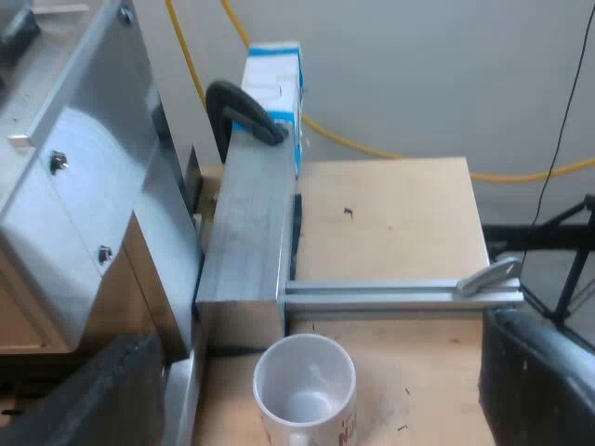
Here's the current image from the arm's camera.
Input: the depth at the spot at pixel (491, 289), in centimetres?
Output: Approximately 57 centimetres.
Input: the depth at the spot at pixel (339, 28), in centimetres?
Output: Approximately 113 centimetres.
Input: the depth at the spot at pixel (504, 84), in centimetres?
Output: Approximately 119 centimetres.
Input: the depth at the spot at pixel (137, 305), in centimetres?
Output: Approximately 47 centimetres.
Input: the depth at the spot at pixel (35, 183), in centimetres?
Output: Approximately 29 centimetres.
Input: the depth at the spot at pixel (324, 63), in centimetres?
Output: Approximately 118 centimetres.
